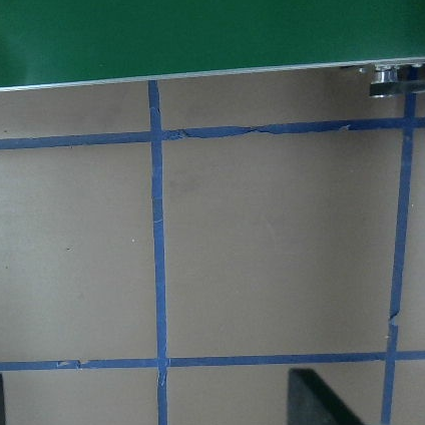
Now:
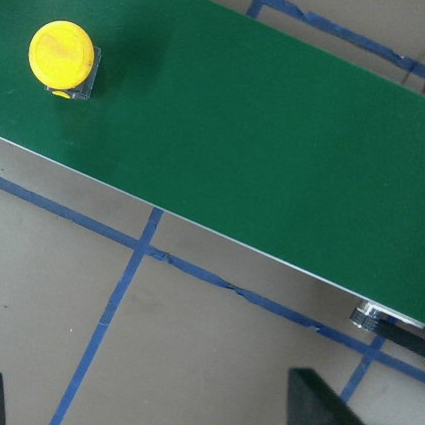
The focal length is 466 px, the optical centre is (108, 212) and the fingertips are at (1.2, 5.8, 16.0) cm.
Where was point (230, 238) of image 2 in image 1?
[226, 72]
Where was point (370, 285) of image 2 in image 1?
[376, 46]
